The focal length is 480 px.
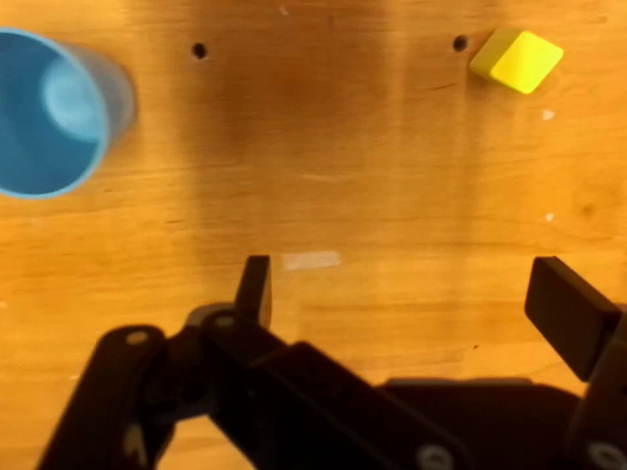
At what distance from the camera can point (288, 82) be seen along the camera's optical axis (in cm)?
29.1

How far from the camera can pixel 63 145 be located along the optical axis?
28.4 cm

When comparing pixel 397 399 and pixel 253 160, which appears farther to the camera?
pixel 253 160

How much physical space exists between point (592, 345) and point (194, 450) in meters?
0.342

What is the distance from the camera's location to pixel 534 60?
0.266 metres

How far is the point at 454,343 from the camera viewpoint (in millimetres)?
357

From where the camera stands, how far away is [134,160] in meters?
0.305

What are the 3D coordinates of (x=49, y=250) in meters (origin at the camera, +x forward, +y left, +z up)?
(0.326, 0.179, -0.010)

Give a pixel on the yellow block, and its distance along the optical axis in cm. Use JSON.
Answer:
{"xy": [526, 62], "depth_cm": 26.7}

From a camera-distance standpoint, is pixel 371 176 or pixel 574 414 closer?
pixel 574 414

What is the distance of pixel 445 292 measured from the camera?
0.342 metres

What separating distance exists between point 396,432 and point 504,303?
0.303 metres

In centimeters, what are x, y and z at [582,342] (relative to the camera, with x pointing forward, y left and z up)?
(13.0, -7.3, -2.9)

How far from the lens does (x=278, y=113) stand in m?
0.297

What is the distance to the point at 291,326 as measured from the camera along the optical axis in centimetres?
34.9

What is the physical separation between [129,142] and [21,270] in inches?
4.78

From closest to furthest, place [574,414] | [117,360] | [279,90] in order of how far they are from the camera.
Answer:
[574,414], [117,360], [279,90]

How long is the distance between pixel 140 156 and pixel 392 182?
0.162 metres
